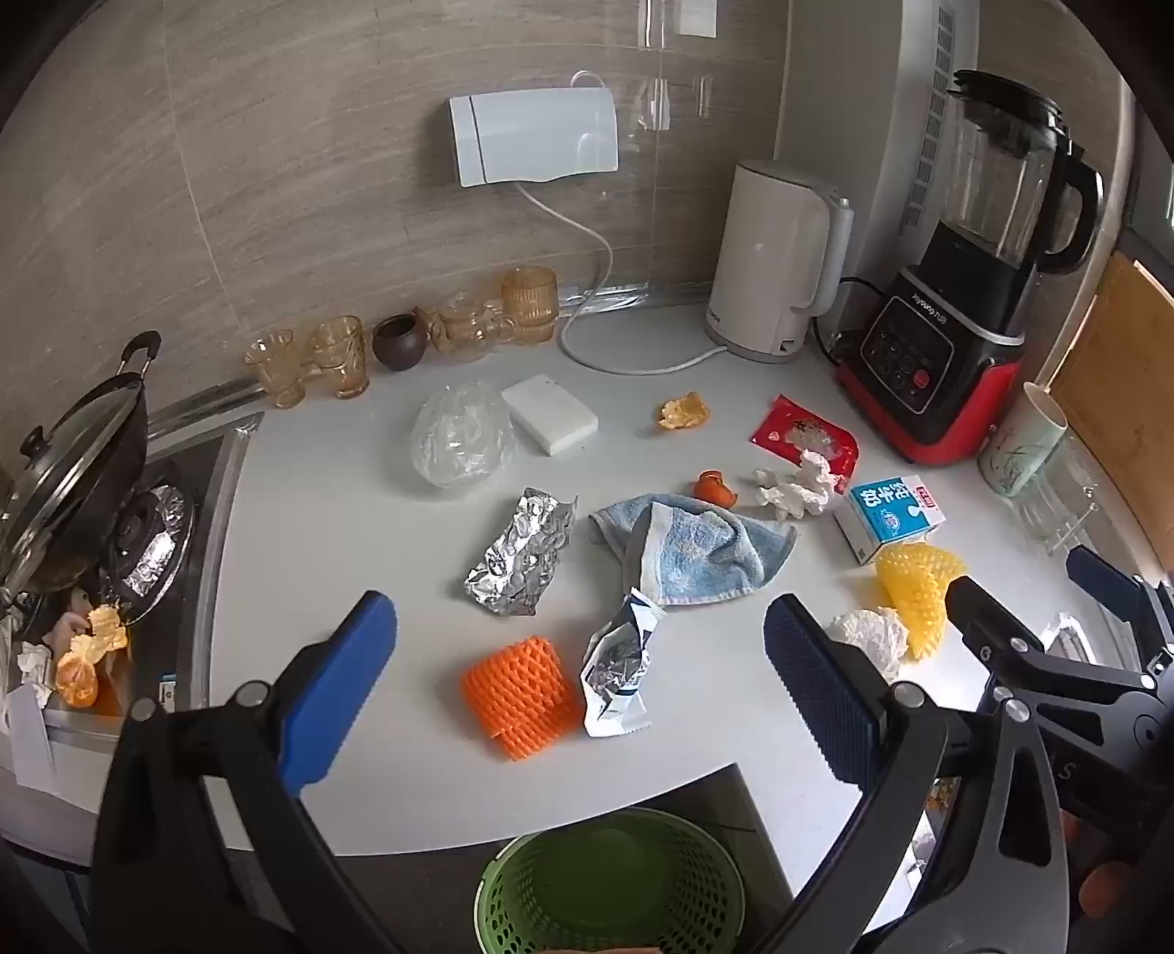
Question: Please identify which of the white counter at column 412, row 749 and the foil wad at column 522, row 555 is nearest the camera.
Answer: the white counter

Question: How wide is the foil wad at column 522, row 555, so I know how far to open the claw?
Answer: 5.5 centimetres

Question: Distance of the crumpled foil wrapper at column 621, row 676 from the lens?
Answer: 27.1 centimetres

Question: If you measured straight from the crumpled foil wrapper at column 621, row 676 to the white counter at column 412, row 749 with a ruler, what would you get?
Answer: 16.2 centimetres

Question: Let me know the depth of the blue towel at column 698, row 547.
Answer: 33.8 centimetres

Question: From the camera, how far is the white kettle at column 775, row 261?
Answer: 45.7 centimetres

